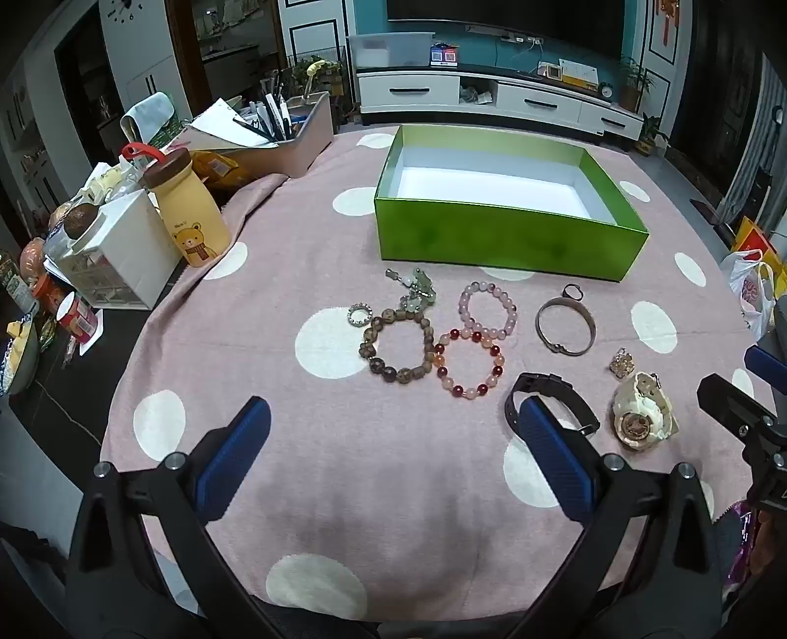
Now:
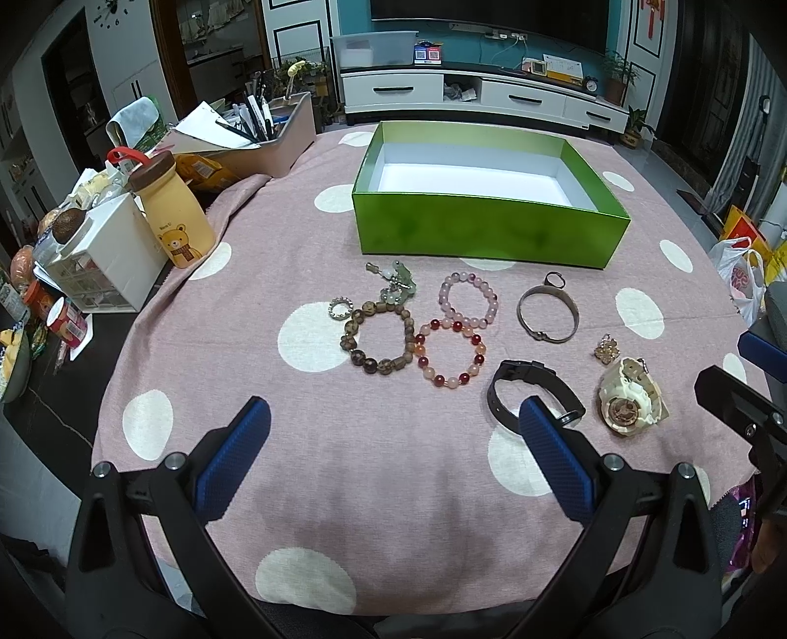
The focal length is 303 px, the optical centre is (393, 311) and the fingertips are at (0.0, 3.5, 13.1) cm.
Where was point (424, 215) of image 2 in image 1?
[445, 223]
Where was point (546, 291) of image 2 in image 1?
[564, 303]
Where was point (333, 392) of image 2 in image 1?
[350, 399]
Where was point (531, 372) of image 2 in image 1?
[549, 385]
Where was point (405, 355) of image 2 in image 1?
[424, 365]
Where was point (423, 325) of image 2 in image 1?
[443, 334]
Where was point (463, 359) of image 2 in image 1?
[481, 370]
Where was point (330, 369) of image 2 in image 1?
[348, 376]
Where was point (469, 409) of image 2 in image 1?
[485, 420]
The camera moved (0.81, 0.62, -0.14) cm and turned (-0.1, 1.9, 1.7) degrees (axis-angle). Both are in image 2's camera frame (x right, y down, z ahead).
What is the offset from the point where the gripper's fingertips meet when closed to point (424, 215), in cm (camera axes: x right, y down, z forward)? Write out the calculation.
Match in image 1: (445, 223)
Lens distortion: small
Corrected for the turn = (445, 223) rotated by (0.1, -1.9, -1.7) degrees = (432, 222)
Shift in x = 432 - 424 = 8 px, too small to triangulate
Estimated depth ≈ 25.6 cm
Right of the camera ≈ 2.7 cm
Down from the camera ≈ -8.5 cm
Offset = (right, down, depth) - fingertips = (2.7, -8.5, 25.6) - (0.0, 3.5, 13.1) = (2.7, -12.0, 12.5) cm
Between the fingers? no
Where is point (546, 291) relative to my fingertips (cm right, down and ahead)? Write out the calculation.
Match in image 1: (564, 303)
Lens distortion: too large to triangulate
Estimated depth ≈ 26.2 cm
Right of the camera ≈ 14.6 cm
Down from the camera ≈ -1.9 cm
Offset = (right, down, depth) - fingertips = (14.6, -1.9, 26.2) - (0.0, 3.5, 13.1) = (14.6, -5.4, 13.1) cm
Between the fingers? no
